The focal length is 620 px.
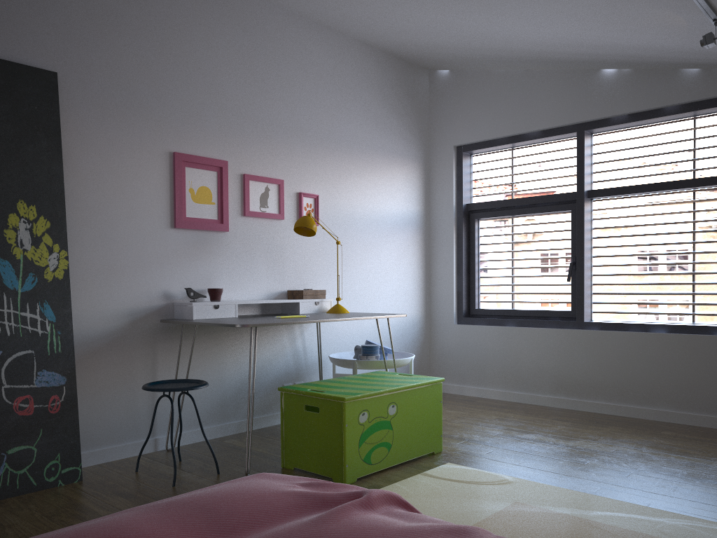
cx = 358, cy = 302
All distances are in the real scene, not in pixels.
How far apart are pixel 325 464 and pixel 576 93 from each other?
10.9 ft

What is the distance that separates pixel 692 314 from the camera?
4.23m

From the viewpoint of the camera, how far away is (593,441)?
3.68 meters

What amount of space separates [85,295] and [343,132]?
2299 millimetres

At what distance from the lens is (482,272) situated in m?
5.33

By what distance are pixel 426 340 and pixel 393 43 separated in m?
2.45

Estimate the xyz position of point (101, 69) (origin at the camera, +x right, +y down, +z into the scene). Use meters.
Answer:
(-1.36, -1.24, 3.29)

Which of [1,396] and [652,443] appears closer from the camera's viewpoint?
[1,396]

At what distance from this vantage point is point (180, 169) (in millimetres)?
3620

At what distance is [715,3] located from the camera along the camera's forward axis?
289 centimetres

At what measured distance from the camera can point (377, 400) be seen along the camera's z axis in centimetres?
306

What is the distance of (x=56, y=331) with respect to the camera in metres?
2.98

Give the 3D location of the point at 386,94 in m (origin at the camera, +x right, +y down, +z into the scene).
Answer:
(0.23, -1.69, 5.03)

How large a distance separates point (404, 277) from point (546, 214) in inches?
49.2

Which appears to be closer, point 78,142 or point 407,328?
point 78,142

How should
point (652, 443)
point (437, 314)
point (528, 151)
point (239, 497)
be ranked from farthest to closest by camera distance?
point (437, 314)
point (528, 151)
point (652, 443)
point (239, 497)

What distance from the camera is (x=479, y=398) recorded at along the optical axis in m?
5.13

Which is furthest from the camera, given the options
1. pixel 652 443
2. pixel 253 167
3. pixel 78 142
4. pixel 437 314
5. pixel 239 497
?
pixel 437 314

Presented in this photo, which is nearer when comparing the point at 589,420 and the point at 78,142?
the point at 78,142

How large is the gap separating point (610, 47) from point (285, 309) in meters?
2.66

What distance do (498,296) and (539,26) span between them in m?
2.22

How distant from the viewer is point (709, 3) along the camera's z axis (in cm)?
291

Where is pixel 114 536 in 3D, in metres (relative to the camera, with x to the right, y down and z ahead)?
(-0.46, 0.44, 1.16)
